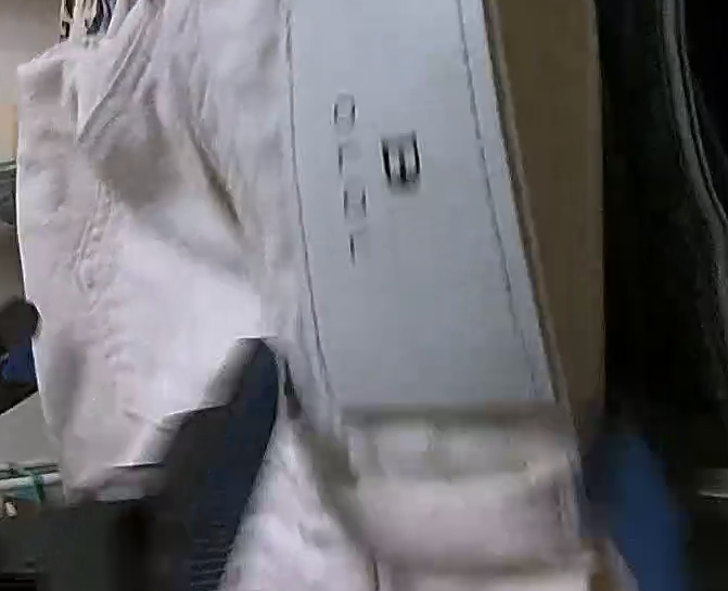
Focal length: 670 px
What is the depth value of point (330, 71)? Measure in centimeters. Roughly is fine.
10 centimeters.
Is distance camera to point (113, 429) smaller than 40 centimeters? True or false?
True.
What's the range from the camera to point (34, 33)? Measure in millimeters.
1723 millimeters.
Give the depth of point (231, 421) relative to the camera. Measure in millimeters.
103 millimeters.
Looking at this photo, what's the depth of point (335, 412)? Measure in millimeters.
115 millimeters.
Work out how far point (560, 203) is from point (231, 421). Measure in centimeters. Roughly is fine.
6 centimeters.
